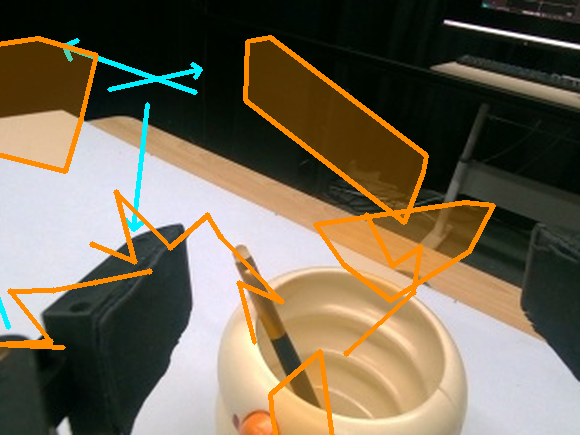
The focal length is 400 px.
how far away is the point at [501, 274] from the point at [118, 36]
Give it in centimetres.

About 164.5 cm

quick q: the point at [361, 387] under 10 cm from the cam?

No

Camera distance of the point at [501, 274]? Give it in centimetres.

About 154.9 cm

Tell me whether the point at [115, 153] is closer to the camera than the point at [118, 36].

Yes

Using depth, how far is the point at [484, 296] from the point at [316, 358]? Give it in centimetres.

About 24.2 cm

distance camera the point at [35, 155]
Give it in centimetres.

About 47.2 cm

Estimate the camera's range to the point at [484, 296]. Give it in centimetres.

About 38.1 cm

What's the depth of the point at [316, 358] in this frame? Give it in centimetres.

About 21.9 cm

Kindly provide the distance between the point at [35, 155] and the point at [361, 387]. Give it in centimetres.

About 44.8 cm

